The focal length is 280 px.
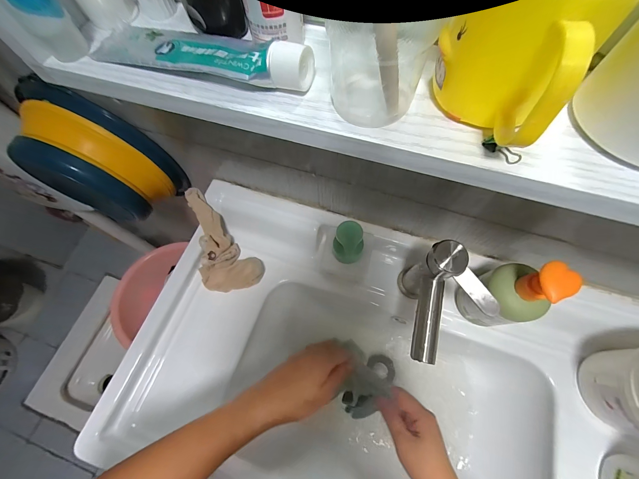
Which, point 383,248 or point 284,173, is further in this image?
point 383,248

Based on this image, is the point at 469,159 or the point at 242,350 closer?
the point at 469,159

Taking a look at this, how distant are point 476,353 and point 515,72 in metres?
0.52

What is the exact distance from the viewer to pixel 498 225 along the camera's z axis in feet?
1.24

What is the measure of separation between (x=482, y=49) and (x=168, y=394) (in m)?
0.56

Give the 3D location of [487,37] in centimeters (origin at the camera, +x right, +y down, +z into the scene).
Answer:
(7.9, -9.5, 13.2)

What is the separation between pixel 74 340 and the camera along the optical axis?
1.25m

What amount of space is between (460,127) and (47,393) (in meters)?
1.72

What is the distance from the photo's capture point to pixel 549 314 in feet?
1.49

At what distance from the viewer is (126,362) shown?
0.43m

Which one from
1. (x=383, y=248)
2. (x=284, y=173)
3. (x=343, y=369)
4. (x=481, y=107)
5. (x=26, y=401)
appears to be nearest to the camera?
(x=481, y=107)

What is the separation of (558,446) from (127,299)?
1086mm

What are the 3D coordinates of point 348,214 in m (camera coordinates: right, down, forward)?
(0.049, -0.042, 0.479)

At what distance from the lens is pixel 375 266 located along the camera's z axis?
49.3 centimetres

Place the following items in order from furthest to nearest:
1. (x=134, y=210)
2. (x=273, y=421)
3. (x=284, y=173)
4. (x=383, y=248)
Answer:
(x=134, y=210), (x=383, y=248), (x=284, y=173), (x=273, y=421)

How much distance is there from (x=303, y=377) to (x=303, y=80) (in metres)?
0.28

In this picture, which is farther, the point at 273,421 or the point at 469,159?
the point at 273,421

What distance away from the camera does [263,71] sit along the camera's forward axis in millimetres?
172

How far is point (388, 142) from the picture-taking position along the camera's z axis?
169mm

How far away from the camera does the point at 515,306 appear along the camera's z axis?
34.4 cm

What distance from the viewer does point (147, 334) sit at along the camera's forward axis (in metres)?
0.45

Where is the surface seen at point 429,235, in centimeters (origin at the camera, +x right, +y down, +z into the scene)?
(17.6, -0.6, 44.9)

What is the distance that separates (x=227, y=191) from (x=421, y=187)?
1.100ft
